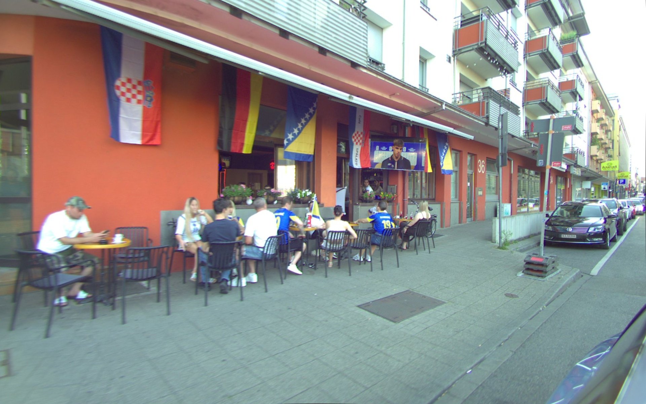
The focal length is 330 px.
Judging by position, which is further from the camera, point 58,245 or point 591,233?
point 591,233

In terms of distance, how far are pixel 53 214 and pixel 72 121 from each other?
1.69m

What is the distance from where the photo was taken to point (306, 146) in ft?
24.1

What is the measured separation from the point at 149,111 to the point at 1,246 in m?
3.09

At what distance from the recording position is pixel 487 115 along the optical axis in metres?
12.0

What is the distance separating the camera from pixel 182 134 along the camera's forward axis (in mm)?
5776

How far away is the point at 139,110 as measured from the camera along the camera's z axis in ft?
16.7

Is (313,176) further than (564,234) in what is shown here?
No

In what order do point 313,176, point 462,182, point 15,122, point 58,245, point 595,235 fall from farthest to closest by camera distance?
point 462,182
point 595,235
point 313,176
point 15,122
point 58,245

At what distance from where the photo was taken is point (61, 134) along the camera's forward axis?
16.2ft

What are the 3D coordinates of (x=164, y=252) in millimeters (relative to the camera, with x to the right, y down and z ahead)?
(-2587, 875, 5615)

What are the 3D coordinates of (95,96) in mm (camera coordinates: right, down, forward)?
(-3381, -1476, 5061)

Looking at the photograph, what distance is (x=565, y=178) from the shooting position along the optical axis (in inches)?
1171

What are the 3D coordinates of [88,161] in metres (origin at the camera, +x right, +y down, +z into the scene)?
(-3.49, -0.53, 5.06)

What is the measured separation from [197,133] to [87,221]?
89.4 inches

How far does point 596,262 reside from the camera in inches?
314

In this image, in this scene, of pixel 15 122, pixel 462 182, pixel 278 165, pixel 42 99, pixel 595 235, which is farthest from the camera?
pixel 462 182

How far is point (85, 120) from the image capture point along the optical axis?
5011 millimetres

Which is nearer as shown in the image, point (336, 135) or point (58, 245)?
point (58, 245)

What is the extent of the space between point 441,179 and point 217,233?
1058 centimetres

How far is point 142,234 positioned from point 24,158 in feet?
7.02

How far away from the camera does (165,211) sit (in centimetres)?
565

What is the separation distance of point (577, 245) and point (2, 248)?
1453cm
